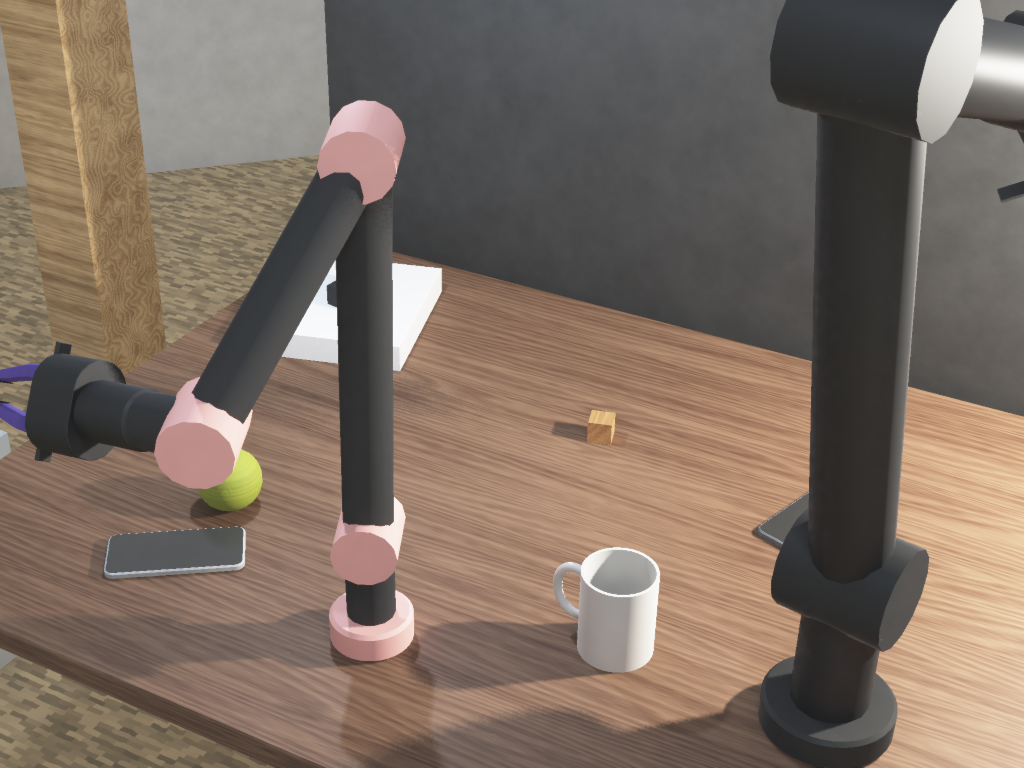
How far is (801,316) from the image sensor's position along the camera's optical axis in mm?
2086

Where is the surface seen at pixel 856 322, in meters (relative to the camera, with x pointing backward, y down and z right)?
(-1.137, -0.047, 0.261)

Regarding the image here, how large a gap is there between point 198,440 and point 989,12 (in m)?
1.105

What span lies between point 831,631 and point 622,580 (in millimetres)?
263

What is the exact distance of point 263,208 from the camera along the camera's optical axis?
4671 mm

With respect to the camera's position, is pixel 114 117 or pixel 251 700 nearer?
pixel 251 700

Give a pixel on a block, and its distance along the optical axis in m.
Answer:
(601, 427), 1.879 m

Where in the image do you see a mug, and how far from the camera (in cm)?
(612, 618), 149.7 cm

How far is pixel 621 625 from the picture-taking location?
1.501m

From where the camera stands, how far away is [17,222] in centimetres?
455.5

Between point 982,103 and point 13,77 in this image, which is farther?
point 13,77

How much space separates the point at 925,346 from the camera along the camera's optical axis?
6.617 ft

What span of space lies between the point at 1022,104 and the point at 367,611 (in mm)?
790

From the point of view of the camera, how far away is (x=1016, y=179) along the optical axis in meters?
1.854

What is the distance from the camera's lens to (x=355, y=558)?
1.477 m

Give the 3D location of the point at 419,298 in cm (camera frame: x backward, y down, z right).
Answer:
(-213.2, -12.1, -13.1)

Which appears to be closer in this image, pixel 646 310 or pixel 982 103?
pixel 982 103

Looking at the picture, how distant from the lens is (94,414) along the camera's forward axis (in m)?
1.299

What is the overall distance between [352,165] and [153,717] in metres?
1.789
